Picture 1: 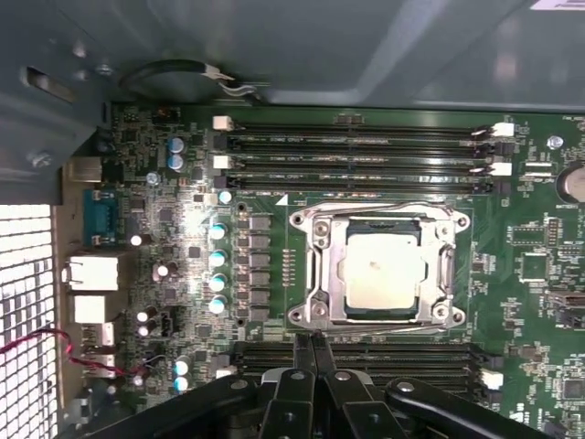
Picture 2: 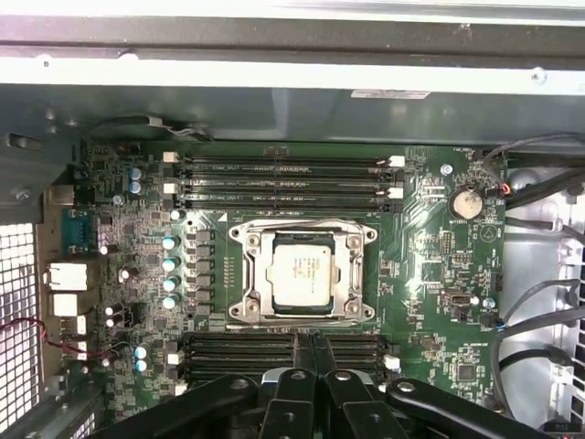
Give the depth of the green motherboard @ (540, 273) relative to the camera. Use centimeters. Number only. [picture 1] 21.3
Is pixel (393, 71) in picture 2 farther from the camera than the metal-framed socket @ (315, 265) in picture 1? no
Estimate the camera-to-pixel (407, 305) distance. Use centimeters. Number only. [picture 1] 20.6
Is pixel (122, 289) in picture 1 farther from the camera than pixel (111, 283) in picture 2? no
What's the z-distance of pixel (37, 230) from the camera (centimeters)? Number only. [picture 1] 16.0
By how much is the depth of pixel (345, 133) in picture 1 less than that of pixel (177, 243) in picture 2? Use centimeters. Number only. 5.2
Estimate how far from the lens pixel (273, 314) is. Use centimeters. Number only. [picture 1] 21.3
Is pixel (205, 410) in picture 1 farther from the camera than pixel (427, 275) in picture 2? no
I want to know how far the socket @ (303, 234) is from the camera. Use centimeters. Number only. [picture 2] 25.4
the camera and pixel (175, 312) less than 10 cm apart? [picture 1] no
